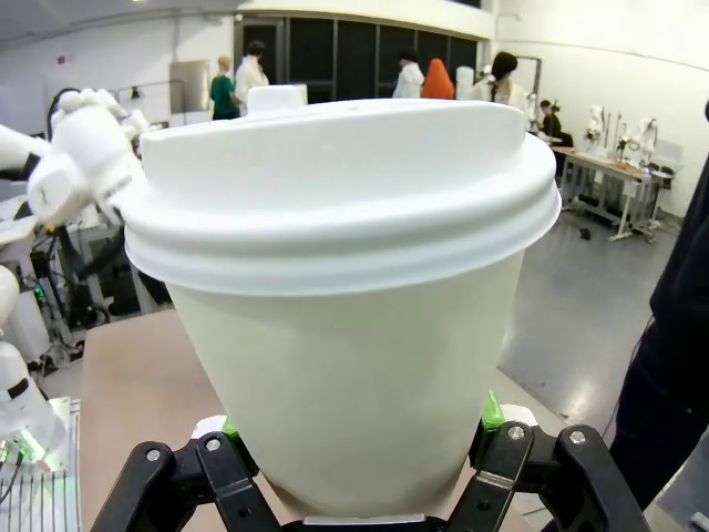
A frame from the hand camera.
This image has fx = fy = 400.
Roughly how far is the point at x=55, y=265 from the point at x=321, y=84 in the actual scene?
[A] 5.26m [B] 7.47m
A
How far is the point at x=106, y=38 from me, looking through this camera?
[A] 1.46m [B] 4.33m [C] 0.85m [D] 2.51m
B
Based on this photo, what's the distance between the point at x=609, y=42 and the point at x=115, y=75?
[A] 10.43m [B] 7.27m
B
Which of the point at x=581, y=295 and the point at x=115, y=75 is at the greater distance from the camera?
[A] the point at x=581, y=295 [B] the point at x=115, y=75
B
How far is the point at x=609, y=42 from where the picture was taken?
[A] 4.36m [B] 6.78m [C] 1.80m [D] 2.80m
A
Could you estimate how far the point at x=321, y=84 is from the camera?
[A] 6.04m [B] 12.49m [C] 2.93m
A
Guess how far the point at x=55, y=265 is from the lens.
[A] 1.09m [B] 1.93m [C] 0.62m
B
